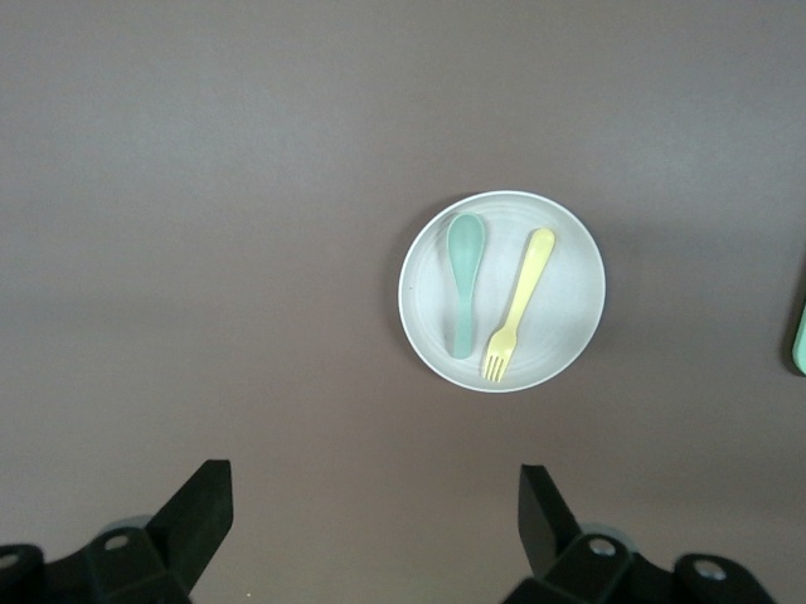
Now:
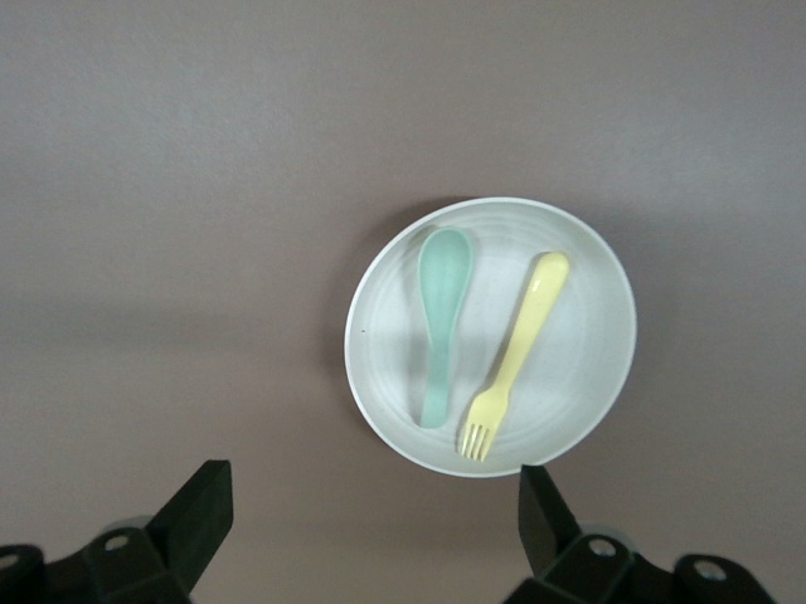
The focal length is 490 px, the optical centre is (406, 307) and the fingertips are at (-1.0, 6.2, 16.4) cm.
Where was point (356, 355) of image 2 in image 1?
[406, 305]
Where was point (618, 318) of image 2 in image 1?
[593, 276]
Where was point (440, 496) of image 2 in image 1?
[471, 409]
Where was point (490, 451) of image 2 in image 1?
[504, 375]
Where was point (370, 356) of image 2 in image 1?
[417, 307]
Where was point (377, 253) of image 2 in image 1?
[417, 234]
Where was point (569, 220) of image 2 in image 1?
[554, 206]
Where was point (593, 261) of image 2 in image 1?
[574, 236]
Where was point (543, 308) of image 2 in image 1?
[538, 269]
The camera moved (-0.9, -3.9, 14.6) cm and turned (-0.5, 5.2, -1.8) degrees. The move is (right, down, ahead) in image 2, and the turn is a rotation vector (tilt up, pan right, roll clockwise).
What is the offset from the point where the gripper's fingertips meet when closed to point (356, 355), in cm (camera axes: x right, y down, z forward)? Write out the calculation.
Same point in image 1: (406, 305)
Lens distortion: small
With the camera's turn undone = (406, 305) rotated by (0.5, -5.2, 1.8) degrees = (362, 300)
Shift in y = 300 - 355 = -55 px
Pixels from centre = 300 - 307 = -7 px
Depth = (focal length * move down - pixels from centre * move ahead) / shift = (490 * (-3.9) - (-7) * 14.6) / (-55) = (-1911 - (-102.2)) / (-55) = -1808.8 / (-55) = 32.9 cm
Right of the camera = (x - centre x) * depth / focal length = (356 - 406) * 32.9 / 490 = -3.4 cm
Down from the camera = (y - centre y) * depth / focal length = (355 - 307) * 32.9 / 490 = 3.2 cm
From the fingertips = (right, down, depth) - fingertips = (-3.4, 3.2, 32.9) - (-1.0, 6.2, 16.4) = (-2.4, -3.0, 16.5) cm
Would closing now pinch that exact spot? no
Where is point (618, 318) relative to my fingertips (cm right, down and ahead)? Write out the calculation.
Same point in image 1: (593, 276)
Lens distortion: small
With the camera's turn undone = (593, 276) rotated by (0.5, -5.2, 1.8) degrees = (545, 278)
Shift in x = 545 - 618 = -73 px
Pixels from centre = 545 - 406 = 139 px
Depth = (focal length * move right - pixels from centre * move ahead) / shift = (490 * (-0.9) - 139 * 14.6) / (-73) = (-441 - 2029.4) / (-73) = -2470.4 / (-73) = 33.8 cm
Right of the camera = (x - centre x) * depth / focal length = (618 - 406) * 33.8 / 490 = 14.6 cm
Down from the camera = (y - centre y) * depth / focal length = (318 - 307) * 33.8 / 490 = 0.8 cm
From the fingertips = (right, down, depth) - fingertips = (14.6, 0.8, 33.8) - (-1.0, 6.2, 16.4) = (15.6, -5.4, 17.4) cm
Would closing now pinch that exact spot? no
